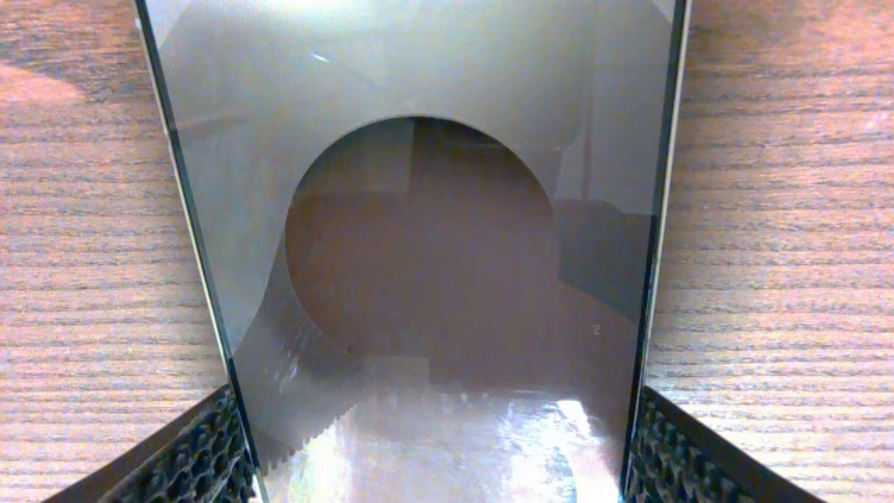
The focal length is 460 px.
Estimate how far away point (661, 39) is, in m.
0.071
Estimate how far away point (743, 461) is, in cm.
6.4
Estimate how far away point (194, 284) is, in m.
0.090
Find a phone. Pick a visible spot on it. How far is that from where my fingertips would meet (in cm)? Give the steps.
Where the fingertips would meet: at (446, 412), depth ≈ 9.5 cm
Phone: at (423, 141), depth ≈ 7.8 cm
Forward = object depth - fingertip depth = 7.8 - 9.5 = -1.7 cm
Right of the fingertips ≈ -0.4 cm
Down from the fingertips ≈ -5.3 cm
Total distance = √(forward² + right² + down²) = √((-1.7)² + (-0.4)² + (-5.3)²) = 5.6 cm
